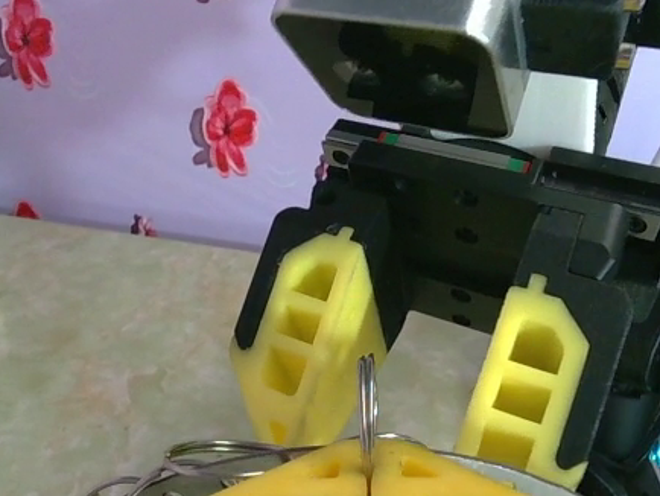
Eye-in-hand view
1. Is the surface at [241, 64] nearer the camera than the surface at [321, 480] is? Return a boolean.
False
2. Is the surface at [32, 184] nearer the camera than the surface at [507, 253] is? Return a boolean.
False
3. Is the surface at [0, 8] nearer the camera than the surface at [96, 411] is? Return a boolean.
False
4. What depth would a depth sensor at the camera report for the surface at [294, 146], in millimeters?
732 millimeters.
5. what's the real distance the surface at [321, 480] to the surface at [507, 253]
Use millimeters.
99 millimeters.
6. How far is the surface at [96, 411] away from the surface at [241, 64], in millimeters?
439 millimeters.
